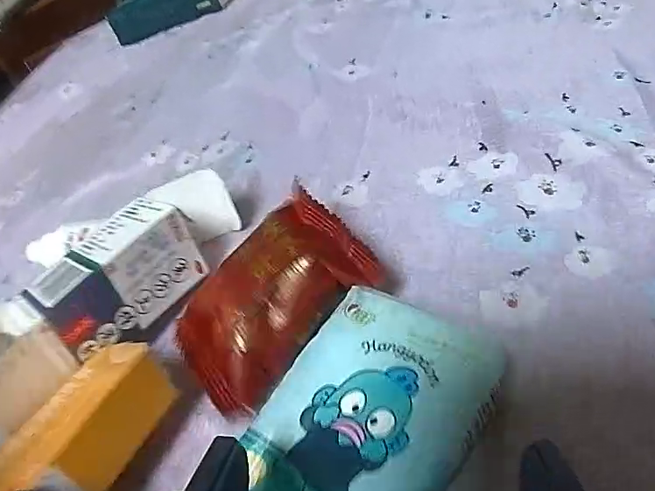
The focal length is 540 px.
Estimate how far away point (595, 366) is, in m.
0.149
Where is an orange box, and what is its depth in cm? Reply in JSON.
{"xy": [78, 443], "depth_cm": 13.8}
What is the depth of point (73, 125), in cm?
41.5
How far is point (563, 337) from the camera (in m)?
0.158
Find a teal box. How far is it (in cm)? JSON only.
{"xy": [380, 411], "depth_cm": 13.8}
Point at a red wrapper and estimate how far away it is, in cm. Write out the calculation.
Position in the image: (258, 308)
Opposite edges: (198, 376), (345, 227)
Apparent size = √((345 − 198)² + (376 − 227)²) = 209 px
Real size ≈ 7.0 cm
Depth = focal length × real size ÷ apparent size = 540 × 7.0 ÷ 209 = 18.1 cm
